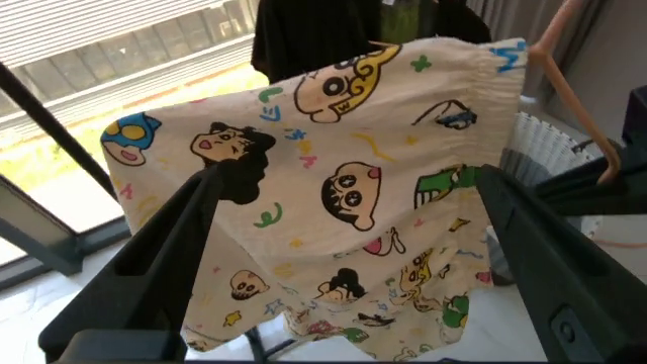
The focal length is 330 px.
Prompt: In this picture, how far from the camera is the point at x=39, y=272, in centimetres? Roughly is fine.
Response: I'd say 116 cm.

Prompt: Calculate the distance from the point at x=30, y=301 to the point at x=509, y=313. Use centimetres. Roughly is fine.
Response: They're about 159 cm apart.

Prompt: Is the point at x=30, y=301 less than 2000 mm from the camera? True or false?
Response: True

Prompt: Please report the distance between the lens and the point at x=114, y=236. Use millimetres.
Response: 1210 mm or so.

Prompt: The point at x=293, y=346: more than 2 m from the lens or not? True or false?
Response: False

